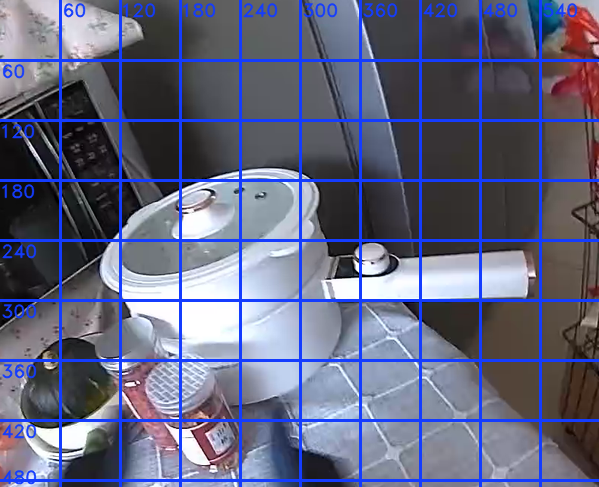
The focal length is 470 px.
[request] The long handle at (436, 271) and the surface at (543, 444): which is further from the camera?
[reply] long handle at (436, 271)
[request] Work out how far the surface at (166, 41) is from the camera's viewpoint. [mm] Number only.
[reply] 679
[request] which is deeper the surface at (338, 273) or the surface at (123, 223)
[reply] surface at (123, 223)
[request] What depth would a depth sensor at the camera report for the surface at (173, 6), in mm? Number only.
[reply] 620
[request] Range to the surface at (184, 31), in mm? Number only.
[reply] 639
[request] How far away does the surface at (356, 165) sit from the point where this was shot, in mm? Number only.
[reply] 593
